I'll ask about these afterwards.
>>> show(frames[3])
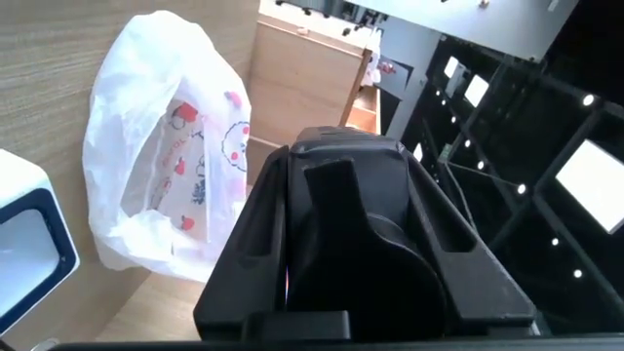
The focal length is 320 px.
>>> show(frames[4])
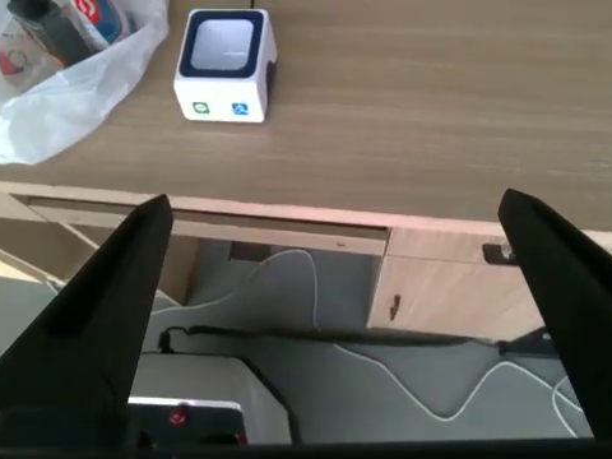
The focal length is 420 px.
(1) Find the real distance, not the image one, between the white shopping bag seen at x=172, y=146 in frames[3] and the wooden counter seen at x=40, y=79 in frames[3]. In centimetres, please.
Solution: 24.6
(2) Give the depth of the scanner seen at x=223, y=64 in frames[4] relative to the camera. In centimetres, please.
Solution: 44.8
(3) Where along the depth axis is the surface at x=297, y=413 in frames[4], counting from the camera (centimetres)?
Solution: 104.3
